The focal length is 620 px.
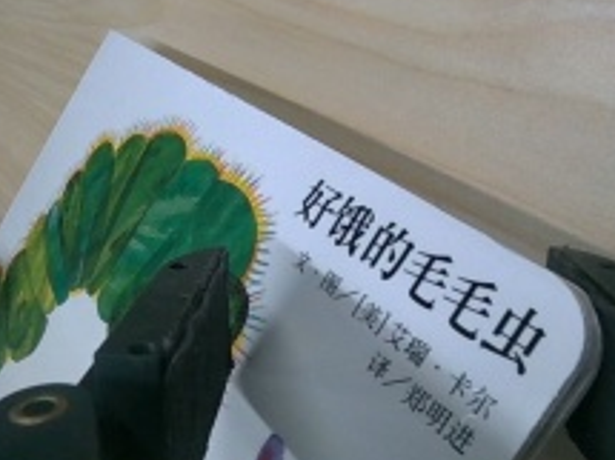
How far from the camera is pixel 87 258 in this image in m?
0.169

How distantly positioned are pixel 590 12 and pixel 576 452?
3.36 inches

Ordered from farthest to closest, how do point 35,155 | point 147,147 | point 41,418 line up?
point 35,155 > point 147,147 > point 41,418

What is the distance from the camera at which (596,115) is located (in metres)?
0.117

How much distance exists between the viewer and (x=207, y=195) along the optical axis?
0.447 ft

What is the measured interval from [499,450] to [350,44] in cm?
11.5

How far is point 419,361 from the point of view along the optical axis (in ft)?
0.274

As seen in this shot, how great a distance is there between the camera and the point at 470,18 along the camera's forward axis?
5.55 inches

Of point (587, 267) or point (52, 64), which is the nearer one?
point (587, 267)

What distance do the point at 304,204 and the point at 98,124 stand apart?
0.104m

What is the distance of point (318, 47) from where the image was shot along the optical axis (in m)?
0.167

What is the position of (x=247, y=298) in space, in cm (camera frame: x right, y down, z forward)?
(-1.1, 1.2, 11.1)

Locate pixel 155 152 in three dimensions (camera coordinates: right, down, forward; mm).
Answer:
(-39, -20, 164)

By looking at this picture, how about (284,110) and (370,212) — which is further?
(284,110)

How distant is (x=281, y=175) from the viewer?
0.118 metres

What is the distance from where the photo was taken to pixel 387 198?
95mm

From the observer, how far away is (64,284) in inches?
6.75

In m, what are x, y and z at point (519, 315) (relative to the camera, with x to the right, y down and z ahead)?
(0.027, 0.011, 0.077)

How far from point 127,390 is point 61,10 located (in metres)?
0.239

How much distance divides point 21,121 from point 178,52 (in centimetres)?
9.2

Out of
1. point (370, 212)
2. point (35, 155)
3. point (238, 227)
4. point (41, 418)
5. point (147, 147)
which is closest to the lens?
point (41, 418)

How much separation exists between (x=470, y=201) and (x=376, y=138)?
1.20 inches

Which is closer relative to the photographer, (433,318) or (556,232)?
(433,318)
